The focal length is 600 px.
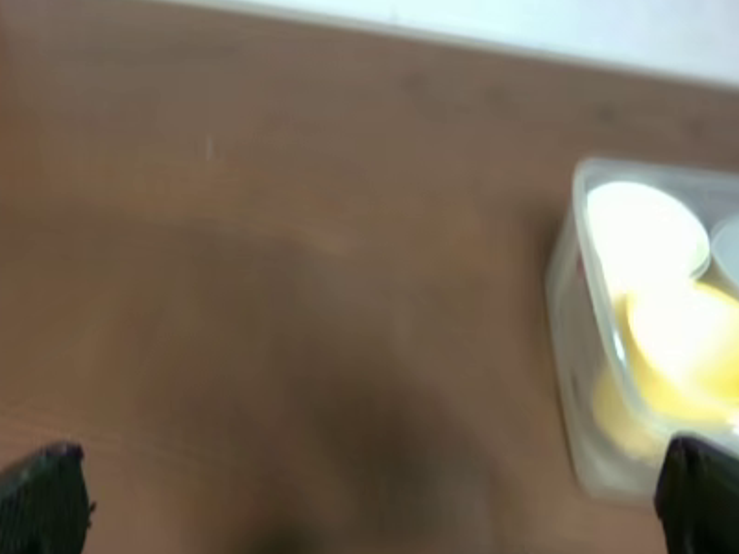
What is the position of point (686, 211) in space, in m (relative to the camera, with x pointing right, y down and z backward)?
(0.192, -0.040, -0.364)

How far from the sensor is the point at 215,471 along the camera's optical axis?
1.066 feet

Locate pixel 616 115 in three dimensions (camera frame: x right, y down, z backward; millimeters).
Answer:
(243, -160, -588)

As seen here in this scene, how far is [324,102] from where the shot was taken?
0.559 m

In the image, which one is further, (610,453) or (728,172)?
(728,172)

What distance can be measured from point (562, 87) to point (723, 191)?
0.280 metres

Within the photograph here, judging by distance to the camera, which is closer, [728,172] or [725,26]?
[728,172]

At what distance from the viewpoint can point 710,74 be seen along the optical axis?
2.104 feet

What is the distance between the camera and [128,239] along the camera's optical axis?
0.426 m

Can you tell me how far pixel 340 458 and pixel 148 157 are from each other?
0.298 meters

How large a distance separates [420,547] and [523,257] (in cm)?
22.7

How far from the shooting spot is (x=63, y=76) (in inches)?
21.67

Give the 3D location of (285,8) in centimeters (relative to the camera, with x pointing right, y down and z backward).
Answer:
(-9.3, -29.9, -65.5)

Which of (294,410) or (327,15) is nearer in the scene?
(294,410)

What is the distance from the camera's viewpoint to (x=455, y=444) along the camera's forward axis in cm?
35.0

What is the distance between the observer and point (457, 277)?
1.419 ft

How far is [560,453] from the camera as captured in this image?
35.2cm

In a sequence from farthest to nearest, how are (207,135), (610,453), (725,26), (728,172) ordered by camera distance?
(725,26) → (728,172) → (207,135) → (610,453)

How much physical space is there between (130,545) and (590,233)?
0.289 m

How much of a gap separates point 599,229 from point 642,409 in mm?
135

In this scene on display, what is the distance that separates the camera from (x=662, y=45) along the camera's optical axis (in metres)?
0.624

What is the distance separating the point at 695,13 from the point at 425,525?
568 millimetres

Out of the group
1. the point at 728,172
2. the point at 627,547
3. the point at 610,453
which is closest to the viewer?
the point at 610,453
